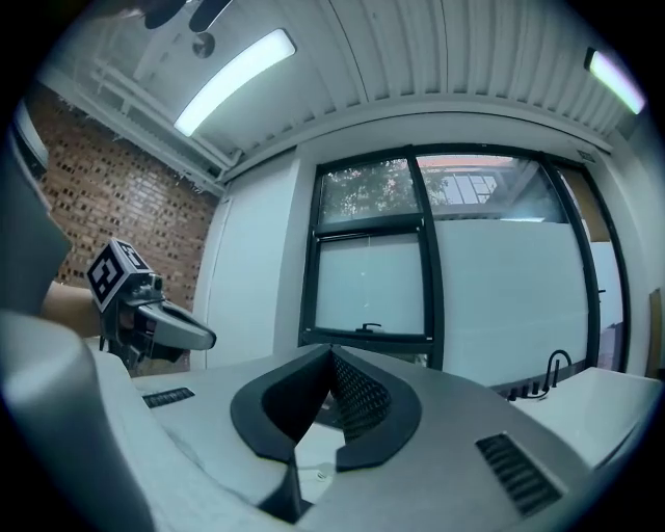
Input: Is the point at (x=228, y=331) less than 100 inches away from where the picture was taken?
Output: Yep.
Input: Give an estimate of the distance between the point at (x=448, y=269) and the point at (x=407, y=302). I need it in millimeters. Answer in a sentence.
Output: Between the point at (x=448, y=269) and the point at (x=407, y=302), the distance is 449 millimeters.
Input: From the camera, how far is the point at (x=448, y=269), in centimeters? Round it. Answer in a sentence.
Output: Relative to the camera, the point at (x=448, y=269) sits at a depth of 113 centimeters.
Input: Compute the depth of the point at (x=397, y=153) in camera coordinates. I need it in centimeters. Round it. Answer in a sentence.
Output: The point at (x=397, y=153) is at a depth of 160 centimeters.
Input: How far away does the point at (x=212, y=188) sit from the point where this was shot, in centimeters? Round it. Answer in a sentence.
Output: The estimated depth of the point at (x=212, y=188) from the camera is 210 centimeters.
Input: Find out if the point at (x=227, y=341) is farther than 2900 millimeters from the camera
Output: Nope.
